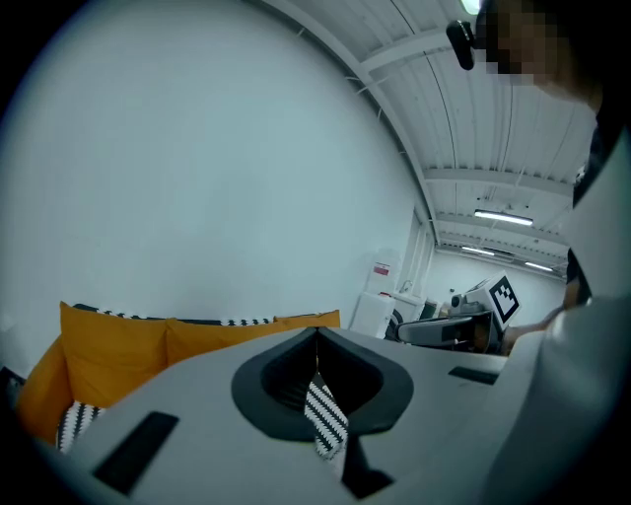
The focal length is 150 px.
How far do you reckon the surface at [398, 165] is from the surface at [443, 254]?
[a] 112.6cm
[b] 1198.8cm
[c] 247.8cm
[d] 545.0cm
[d] 545.0cm
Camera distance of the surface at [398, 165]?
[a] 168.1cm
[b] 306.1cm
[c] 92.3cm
[a] 168.1cm
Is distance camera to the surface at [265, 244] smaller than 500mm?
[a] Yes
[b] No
[b] No
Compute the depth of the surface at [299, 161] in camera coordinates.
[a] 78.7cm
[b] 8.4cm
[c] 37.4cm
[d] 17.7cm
[a] 78.7cm
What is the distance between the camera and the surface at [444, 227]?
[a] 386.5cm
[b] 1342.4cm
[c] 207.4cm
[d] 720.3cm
[a] 386.5cm
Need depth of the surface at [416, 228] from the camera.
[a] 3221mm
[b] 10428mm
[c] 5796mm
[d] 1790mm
[a] 3221mm
